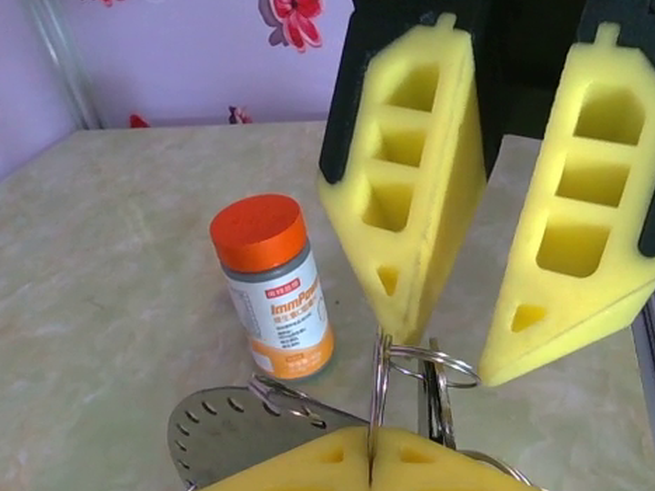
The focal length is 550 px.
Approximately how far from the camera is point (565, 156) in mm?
94

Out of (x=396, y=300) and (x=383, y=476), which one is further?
(x=396, y=300)

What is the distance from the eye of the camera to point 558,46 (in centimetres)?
12.4

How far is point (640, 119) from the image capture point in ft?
0.301

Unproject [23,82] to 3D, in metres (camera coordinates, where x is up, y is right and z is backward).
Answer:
(0.222, -0.413, -0.775)

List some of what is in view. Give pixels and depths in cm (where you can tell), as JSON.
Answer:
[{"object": "bottle", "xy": [274, 286], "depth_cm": 30.3}, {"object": "keyring", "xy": [379, 385]}]

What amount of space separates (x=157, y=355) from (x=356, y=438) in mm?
334

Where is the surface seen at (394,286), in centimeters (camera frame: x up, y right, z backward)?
(-0.8, 1.3, -10.8)

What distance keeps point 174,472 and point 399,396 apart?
0.133 meters

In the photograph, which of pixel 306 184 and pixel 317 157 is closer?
pixel 306 184

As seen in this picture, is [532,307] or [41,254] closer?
[532,307]

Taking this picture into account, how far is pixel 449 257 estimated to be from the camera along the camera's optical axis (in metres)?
0.126

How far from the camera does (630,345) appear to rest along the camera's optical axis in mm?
320

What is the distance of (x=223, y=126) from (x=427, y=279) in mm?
680

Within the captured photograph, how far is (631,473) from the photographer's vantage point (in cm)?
25.7

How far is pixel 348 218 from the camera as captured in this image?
0.367ft

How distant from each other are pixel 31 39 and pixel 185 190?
0.382 meters

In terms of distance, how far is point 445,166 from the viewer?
0.107m
